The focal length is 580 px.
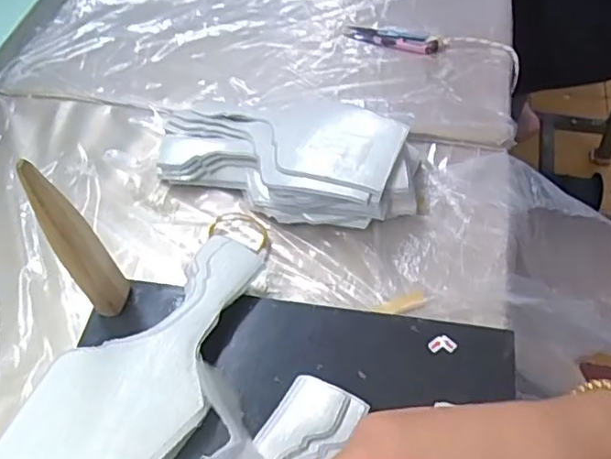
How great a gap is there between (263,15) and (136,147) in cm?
23.0

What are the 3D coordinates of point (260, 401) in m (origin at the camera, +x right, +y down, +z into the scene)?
(-0.029, 0.112, 0.377)

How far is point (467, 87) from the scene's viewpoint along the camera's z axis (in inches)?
22.00

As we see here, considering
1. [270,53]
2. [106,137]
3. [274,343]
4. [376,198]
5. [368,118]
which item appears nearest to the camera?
[274,343]

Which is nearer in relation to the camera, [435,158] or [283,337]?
[283,337]

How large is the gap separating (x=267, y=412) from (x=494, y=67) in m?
0.41

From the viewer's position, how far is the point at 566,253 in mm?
533

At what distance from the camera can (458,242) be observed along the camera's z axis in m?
0.46

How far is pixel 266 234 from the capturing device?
0.48 meters

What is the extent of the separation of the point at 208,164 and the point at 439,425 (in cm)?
34.5

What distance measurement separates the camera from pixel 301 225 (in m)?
0.48

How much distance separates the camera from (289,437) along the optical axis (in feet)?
1.14

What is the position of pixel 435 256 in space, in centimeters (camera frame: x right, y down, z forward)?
(10.2, 2.1, 45.3)

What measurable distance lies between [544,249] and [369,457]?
384mm

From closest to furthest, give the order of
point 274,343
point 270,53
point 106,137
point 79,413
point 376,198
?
point 79,413 < point 274,343 < point 376,198 < point 106,137 < point 270,53

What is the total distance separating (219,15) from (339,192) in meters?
0.33

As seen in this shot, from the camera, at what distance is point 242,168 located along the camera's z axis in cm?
50.0

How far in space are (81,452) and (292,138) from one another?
28.0 cm

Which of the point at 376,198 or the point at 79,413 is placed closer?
the point at 79,413

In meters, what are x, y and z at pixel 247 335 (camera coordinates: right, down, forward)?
(-0.040, 0.074, 0.404)

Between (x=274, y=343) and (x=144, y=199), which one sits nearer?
(x=274, y=343)

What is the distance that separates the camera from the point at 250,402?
0.38 metres

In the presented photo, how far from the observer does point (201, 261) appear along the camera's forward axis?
42.3cm
